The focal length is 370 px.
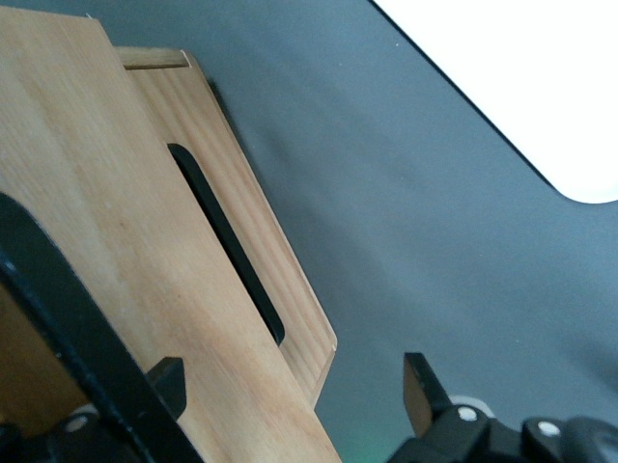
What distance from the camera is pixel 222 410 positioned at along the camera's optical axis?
178 mm

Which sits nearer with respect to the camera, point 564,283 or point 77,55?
point 77,55

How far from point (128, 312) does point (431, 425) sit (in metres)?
0.120

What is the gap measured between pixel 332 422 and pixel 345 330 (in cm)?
16.7

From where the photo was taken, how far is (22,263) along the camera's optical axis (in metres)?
0.077

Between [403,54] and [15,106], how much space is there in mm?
253

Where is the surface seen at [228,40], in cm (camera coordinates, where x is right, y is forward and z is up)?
(-7.6, 32.7, 16.9)

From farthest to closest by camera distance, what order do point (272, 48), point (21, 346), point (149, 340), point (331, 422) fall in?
point (331, 422)
point (272, 48)
point (149, 340)
point (21, 346)

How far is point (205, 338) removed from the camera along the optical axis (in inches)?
7.15

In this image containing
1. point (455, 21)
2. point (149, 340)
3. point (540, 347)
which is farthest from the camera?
point (540, 347)

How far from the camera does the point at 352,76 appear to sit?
0.307m

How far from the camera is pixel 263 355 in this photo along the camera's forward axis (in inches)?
8.51

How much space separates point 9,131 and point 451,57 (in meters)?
0.273

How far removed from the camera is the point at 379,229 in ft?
1.178

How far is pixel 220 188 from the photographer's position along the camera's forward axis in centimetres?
30.9

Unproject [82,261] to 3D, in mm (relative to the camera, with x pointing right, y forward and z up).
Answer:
(-87, 139, -11)

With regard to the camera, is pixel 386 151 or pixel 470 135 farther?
pixel 386 151

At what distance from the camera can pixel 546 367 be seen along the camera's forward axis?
0.365 m

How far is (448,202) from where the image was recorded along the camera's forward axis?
32.6 cm

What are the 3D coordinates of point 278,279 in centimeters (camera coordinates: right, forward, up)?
(-3.3, 34.8, -4.4)

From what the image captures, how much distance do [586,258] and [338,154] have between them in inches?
8.98

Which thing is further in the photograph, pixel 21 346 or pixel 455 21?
pixel 455 21

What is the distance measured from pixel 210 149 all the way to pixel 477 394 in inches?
14.78
